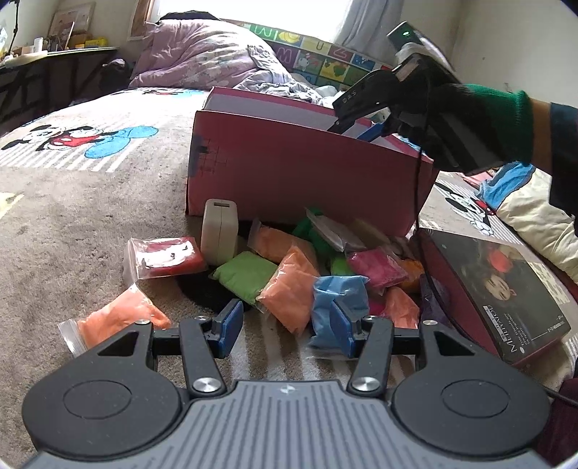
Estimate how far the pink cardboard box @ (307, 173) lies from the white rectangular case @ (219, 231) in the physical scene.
~103 mm

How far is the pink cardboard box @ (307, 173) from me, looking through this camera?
~250 mm

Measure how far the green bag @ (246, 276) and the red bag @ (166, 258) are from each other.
~61 mm

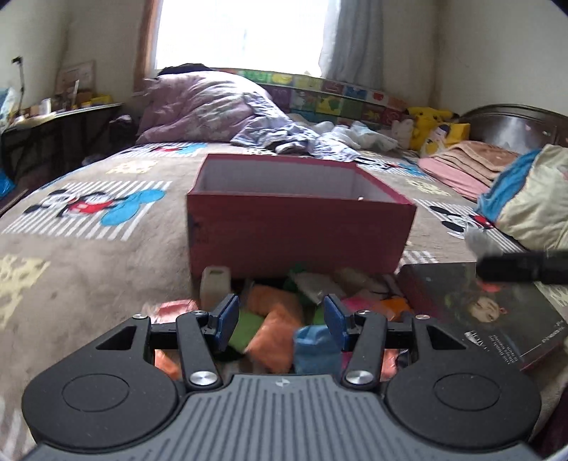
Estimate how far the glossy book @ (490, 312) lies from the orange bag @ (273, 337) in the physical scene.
~268 mm

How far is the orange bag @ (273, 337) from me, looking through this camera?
~207 mm

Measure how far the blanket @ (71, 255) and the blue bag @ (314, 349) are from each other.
~345 mm

